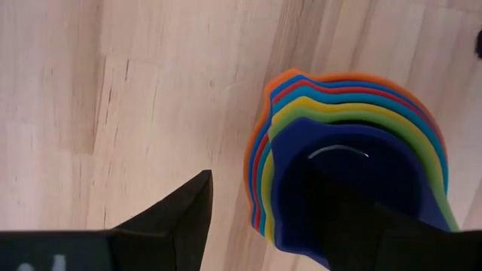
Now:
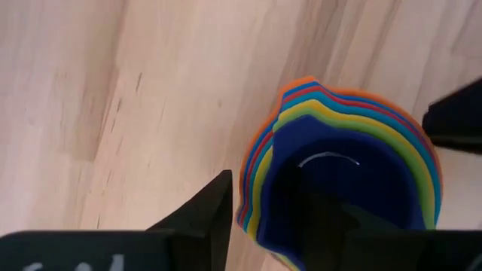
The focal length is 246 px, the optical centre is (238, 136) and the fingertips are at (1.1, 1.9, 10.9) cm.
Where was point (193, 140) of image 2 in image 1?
[189, 124]
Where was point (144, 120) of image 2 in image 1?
[137, 108]
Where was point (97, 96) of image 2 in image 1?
[86, 89]
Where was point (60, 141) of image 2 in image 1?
[57, 137]
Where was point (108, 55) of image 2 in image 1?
[92, 45]
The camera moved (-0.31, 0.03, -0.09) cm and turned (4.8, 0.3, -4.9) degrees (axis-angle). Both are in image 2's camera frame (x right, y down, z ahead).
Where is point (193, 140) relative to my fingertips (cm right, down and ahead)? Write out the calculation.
In image 1: (189, 124)
Lens distortion: small
With the camera's turn undone = (189, 124) rotated by (-4.8, -0.3, 4.9) degrees = (188, 140)
Disparity in x = 188 − 193 = -5 px, too small to triangulate
Depth ≈ 14.6 cm
Right of the camera = (x − centre x) × depth ÷ focal length = (193 − 238) × 14.6 ÷ 246 = -2.7 cm
Down from the camera = (y − centre y) × depth ÷ focal length = (140 − 136) × 14.6 ÷ 246 = 0.2 cm
Offset = (right, down, depth) − fingertips = (-2.7, 0.2, 14.6) − (1.1, 1.9, 10.9) = (-3.8, -1.7, 3.7) cm
Is that point where the fingertips would close? no
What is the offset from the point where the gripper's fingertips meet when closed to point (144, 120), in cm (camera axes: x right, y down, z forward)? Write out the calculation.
In image 1: (137, 108)
Lens distortion: small
With the camera's turn undone = (137, 108) rotated by (-4.8, -0.3, 4.9) degrees = (138, 120)
Disparity in x = 138 − 144 = -6 px, too small to triangulate
Depth ≈ 14.8 cm
Right of the camera = (x − centre x) × depth ÷ focal length = (144 − 238) × 14.8 ÷ 246 = -5.7 cm
Down from the camera = (y − centre y) × depth ÷ focal length = (120 − 136) × 14.8 ÷ 246 = -1.0 cm
Offset = (right, down, depth) − fingertips = (-5.7, -1.0, 14.8) − (1.1, 1.9, 10.9) = (-6.8, -2.9, 3.9) cm
Is that point where the fingertips would close? no
